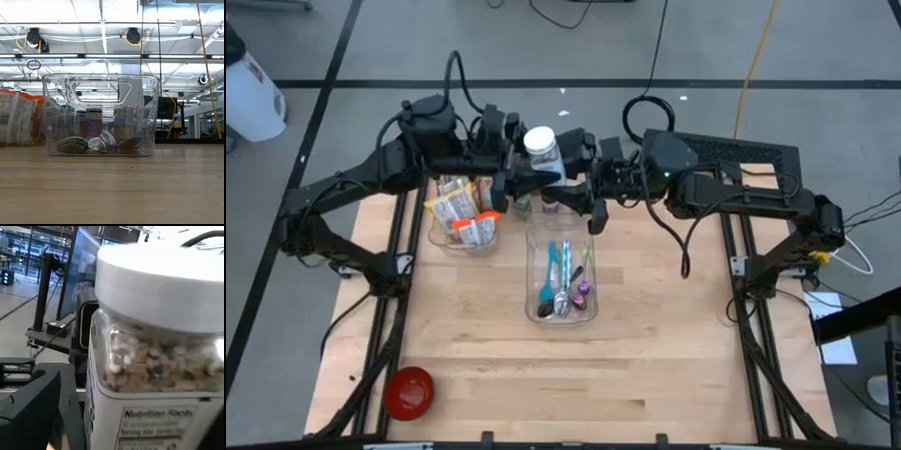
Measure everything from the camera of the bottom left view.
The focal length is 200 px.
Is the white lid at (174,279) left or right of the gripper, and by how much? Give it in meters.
right by 0.010
